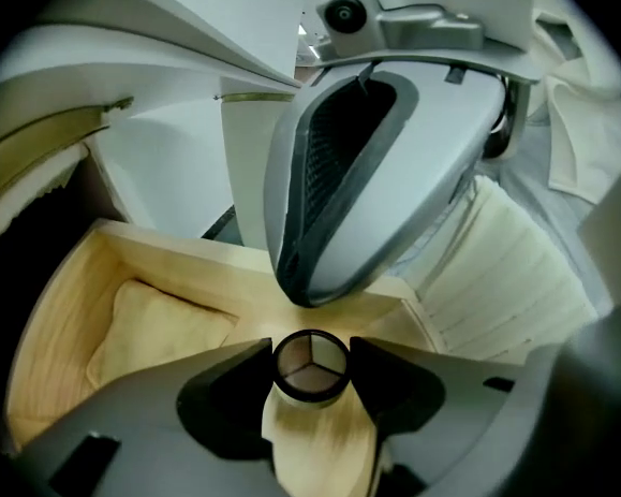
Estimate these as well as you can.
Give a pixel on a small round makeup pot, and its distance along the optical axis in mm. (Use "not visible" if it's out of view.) (311, 369), 63 millimeters
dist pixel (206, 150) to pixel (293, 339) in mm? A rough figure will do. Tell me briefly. Roughly 973 millimeters in a straight line.
